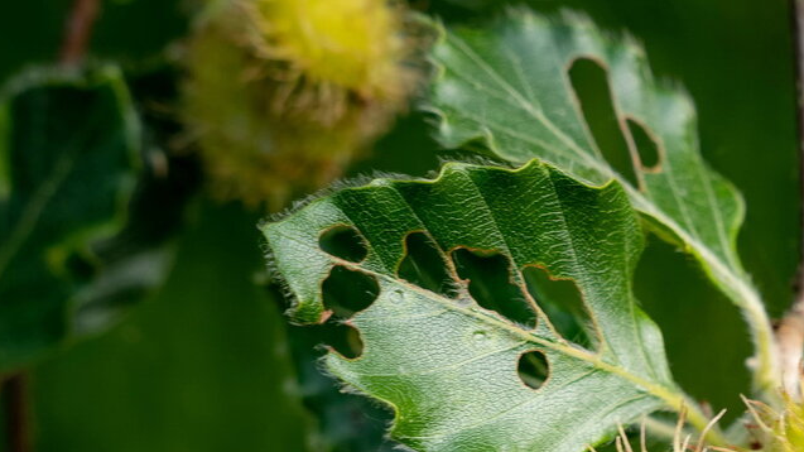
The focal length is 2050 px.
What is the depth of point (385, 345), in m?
0.194
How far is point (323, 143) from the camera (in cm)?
28.0
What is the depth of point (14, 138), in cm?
27.2
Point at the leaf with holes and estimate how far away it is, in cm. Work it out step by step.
Location: (499, 344)
Endpoints: (280, 216), (696, 417)
Size in pixels = sqrt((696 - 280)^2 + (417 - 216)^2) = 462 px
Physical size ≈ 4.5 cm
Depth = focal length * physical size / size in pixels = 2050 * 4.5 / 462 = 20.0 cm
